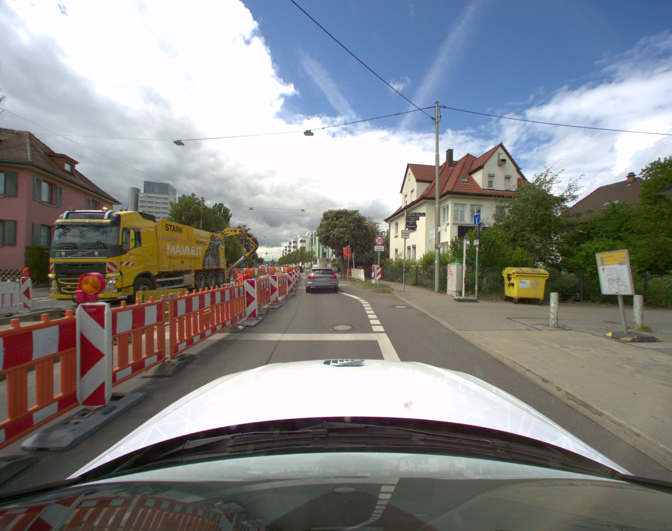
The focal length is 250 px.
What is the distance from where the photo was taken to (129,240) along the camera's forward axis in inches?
371

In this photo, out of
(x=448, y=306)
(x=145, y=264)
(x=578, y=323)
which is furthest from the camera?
(x=145, y=264)

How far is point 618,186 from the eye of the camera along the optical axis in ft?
94.5

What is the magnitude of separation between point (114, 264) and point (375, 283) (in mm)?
13051

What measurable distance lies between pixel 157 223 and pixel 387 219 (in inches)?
973

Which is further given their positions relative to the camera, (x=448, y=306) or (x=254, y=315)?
(x=448, y=306)

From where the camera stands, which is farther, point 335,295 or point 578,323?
point 335,295

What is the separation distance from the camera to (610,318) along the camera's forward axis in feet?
23.9

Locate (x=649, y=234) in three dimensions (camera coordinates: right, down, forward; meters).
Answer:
(19.57, -1.84, 15.94)

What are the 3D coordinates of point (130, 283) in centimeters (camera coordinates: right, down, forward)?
(-807, 74, 964)

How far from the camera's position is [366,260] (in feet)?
111

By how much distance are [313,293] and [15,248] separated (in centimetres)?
1813

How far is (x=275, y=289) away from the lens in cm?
935

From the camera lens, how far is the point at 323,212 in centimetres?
2657

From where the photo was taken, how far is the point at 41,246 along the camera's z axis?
14839 millimetres

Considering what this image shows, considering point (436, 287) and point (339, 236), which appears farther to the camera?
point (339, 236)

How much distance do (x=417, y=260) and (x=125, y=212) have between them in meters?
21.3

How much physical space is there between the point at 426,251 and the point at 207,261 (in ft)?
56.9

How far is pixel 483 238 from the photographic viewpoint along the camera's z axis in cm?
1131

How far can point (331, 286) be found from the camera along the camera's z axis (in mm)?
13250

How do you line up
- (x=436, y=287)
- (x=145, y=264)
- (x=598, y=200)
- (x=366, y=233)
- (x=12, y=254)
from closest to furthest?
(x=145, y=264) → (x=436, y=287) → (x=12, y=254) → (x=366, y=233) → (x=598, y=200)

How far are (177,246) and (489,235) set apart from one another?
49.3ft

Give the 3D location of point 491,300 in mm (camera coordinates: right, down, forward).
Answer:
(6365, 1516, 10644)
